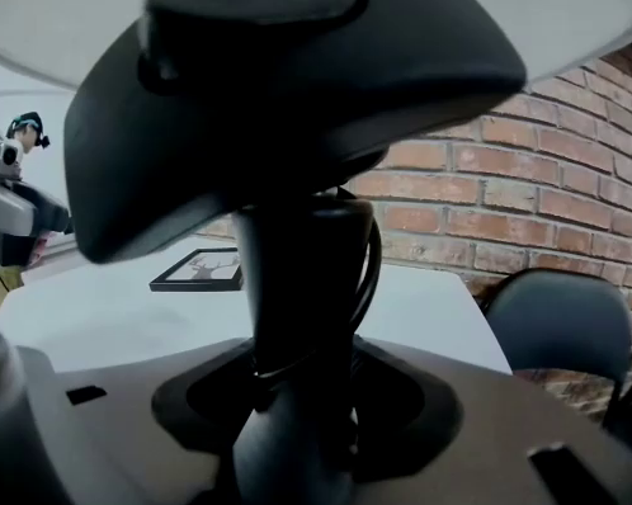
Prompt: Say which is more distant from the camera: the spot at pixel <480, 206> or the spot at pixel <190, 321>.
Response: The spot at pixel <480, 206>, by depth.

Prompt: how far away is the spot at pixel <244, 317> from the camera in this shot
Response: Looks like 20.9 cm.

Prompt: If I drew a straight line from the spot at pixel <190, 321> to the spot at pixel <414, 241>, how long would it be?
Response: They're about 37.9 cm apart.

